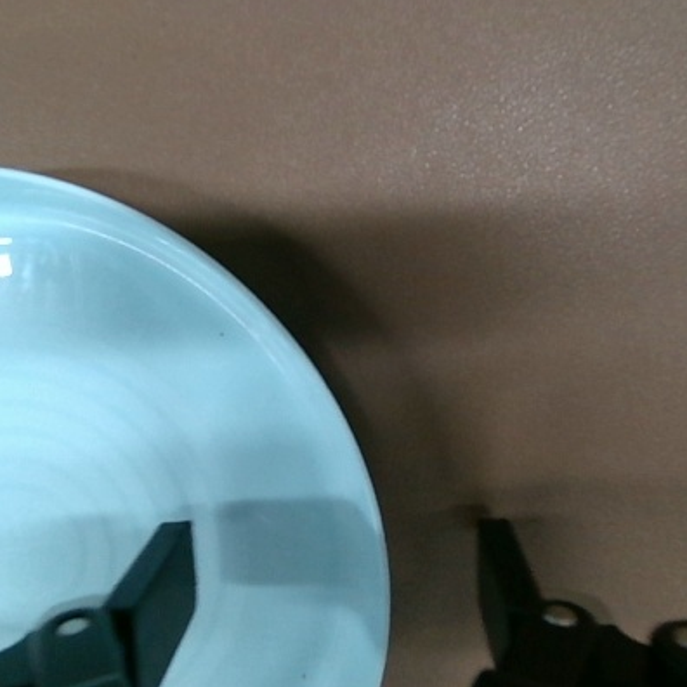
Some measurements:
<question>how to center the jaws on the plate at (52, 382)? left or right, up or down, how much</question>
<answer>left 7.0 cm / up 4.0 cm</answer>
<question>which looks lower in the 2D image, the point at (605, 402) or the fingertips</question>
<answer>the fingertips</answer>
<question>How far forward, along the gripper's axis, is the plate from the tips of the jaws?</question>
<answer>roughly 0.6 cm</answer>
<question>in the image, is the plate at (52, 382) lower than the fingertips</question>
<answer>no</answer>
